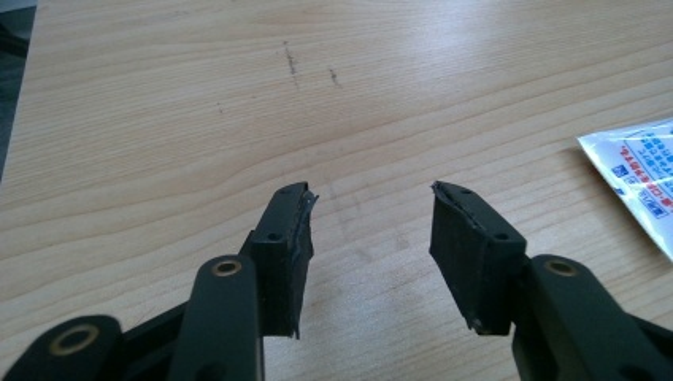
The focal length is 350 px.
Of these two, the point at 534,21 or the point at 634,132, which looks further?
the point at 534,21

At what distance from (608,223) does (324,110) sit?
138mm

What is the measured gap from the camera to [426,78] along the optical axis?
0.190 meters

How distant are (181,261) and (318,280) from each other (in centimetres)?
5.8

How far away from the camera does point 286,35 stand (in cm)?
21.2

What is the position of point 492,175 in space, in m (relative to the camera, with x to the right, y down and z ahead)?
(0.072, -0.007, 0.158)

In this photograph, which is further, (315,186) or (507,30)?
(507,30)

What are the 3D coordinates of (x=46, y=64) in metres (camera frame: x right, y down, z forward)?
(-0.176, -0.077, 0.207)

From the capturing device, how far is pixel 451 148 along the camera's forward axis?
166 millimetres

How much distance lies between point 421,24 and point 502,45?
0.050m

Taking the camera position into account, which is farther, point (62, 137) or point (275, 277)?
point (62, 137)

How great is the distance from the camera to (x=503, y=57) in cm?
19.6

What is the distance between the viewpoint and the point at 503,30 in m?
0.208

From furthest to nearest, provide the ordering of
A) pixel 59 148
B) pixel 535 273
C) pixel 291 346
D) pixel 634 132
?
1. pixel 59 148
2. pixel 634 132
3. pixel 291 346
4. pixel 535 273

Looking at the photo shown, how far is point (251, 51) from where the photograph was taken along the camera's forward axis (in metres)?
0.206

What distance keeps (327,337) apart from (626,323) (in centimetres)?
9.3

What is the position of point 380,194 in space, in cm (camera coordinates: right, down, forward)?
(1.9, 0.2, 15.5)

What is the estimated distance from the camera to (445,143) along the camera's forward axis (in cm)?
16.8

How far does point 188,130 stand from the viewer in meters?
0.177

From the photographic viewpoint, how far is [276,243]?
72mm

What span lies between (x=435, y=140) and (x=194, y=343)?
0.475 ft

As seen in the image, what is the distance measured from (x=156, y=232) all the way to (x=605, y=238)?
18.9 cm

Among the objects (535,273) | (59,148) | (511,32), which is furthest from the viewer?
(511,32)
